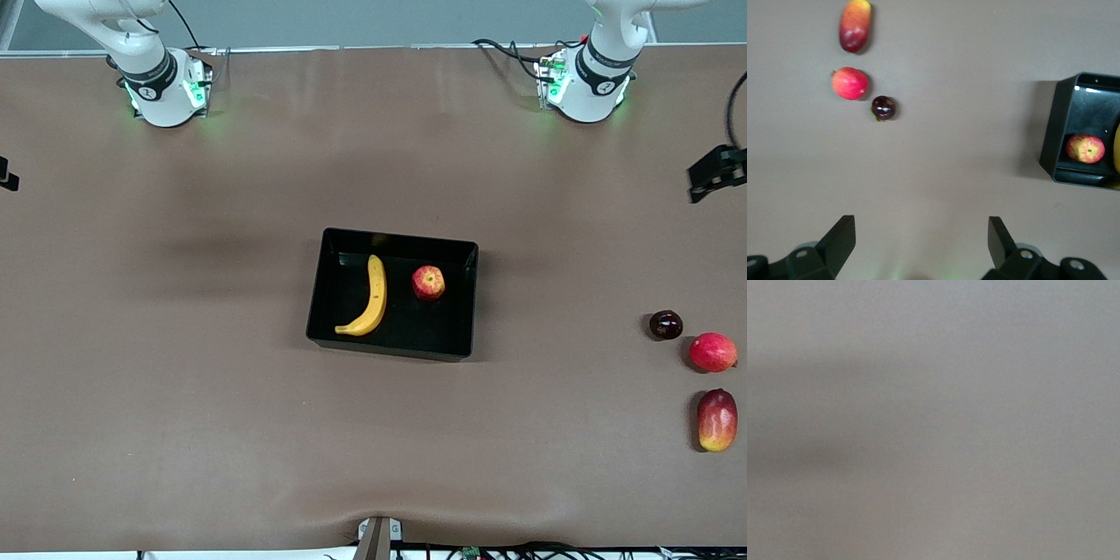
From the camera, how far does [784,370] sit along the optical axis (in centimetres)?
55.9

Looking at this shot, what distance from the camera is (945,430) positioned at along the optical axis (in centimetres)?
59.1

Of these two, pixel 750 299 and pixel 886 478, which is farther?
pixel 886 478

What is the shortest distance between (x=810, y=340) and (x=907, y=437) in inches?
6.31

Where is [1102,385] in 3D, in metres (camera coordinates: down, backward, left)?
(-0.038, -0.589, -0.187)

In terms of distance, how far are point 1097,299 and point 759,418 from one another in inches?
15.84

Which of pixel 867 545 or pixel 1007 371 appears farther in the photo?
pixel 867 545

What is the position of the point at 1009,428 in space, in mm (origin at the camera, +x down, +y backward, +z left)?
(11, -596, -86)

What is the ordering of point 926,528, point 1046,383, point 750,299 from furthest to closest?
point 926,528 > point 1046,383 > point 750,299

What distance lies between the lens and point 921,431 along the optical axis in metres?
0.59

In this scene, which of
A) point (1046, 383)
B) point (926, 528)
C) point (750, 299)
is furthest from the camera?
point (926, 528)

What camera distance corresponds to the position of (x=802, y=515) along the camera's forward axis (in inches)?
23.91

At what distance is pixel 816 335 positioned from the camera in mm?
552

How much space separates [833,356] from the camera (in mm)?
559

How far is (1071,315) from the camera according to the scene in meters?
0.57

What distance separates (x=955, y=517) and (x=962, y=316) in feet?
0.79

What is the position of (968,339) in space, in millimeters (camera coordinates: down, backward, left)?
(-89, -566, -37)

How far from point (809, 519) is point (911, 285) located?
310 millimetres

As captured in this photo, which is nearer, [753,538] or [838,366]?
[838,366]

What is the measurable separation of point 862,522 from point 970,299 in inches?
11.63

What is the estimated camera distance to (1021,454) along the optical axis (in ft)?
1.98

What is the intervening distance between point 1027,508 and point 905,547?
0.16 metres

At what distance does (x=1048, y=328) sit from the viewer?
0.57 meters
